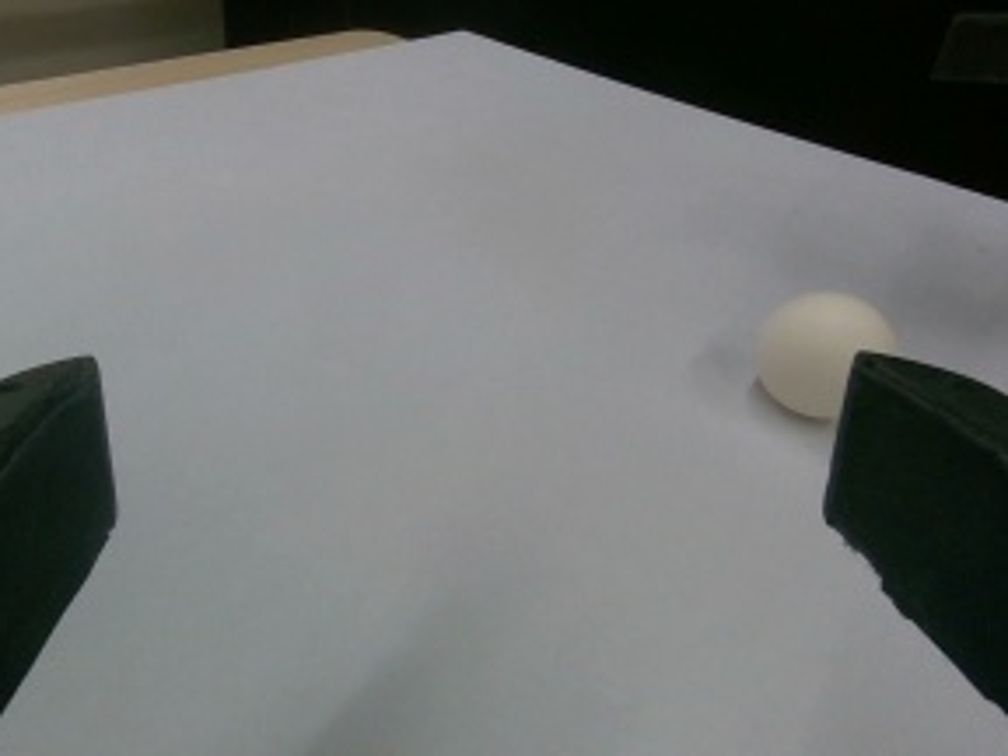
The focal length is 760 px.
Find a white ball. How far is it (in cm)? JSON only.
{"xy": [827, 327], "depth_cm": 22.9}
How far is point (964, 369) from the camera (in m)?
0.285
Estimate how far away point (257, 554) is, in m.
0.184
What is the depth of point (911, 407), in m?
0.073
